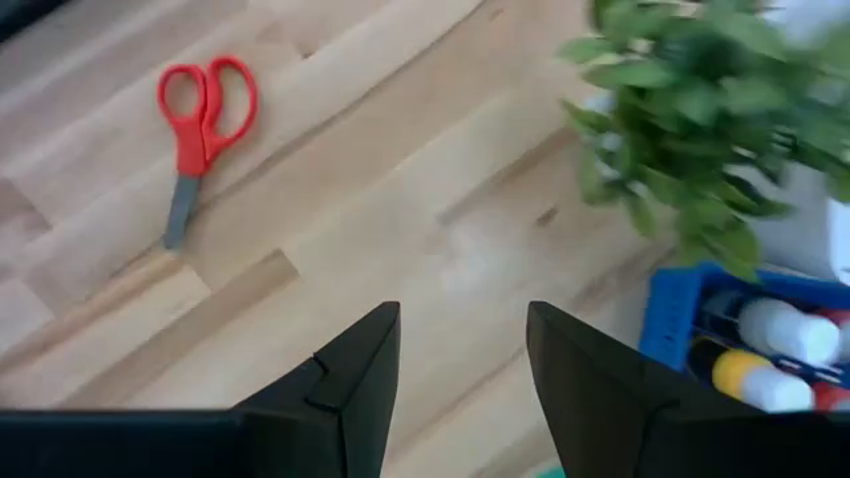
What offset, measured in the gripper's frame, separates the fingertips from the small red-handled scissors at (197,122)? Left by 15.4 centimeters; up by 3.5 centimeters; forward by 17.6 centimeters
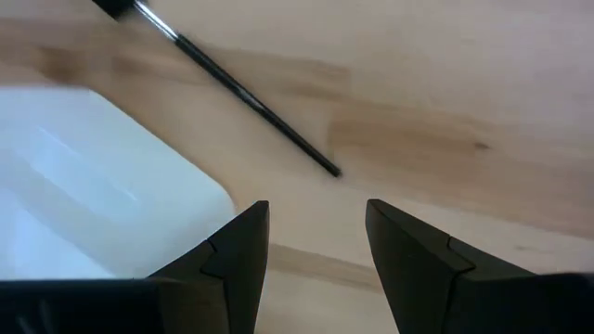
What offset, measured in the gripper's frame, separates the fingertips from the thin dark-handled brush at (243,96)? Left by 3.6 centimeters; up by 3.5 centimeters; forward by 5.6 centimeters
